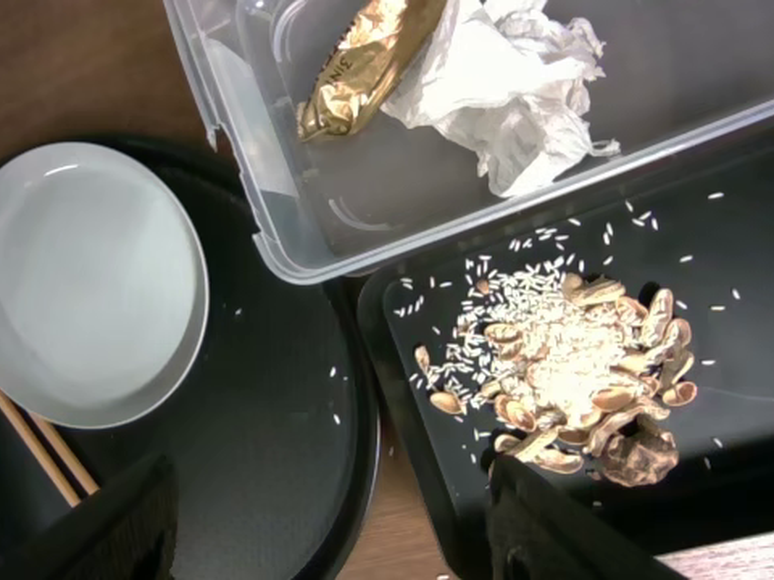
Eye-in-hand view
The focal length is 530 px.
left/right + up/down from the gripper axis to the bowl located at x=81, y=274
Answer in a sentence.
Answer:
The sideways and vertical offset from the gripper's axis to the bowl located at x=81, y=274 is 6.8 in to the left and 2.7 in down.
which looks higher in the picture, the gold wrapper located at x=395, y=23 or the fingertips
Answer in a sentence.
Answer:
The gold wrapper located at x=395, y=23 is higher in the picture.
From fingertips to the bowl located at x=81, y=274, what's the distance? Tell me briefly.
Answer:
Close to 12.6 in.
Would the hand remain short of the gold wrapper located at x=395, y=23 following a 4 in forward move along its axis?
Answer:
Yes
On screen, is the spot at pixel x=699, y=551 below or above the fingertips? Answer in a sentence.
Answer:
The spot at pixel x=699, y=551 appears below the fingertips in the picture.
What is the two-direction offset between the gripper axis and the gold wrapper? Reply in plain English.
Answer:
1.4 in to the right and 3.3 in up in the gripper's frame.
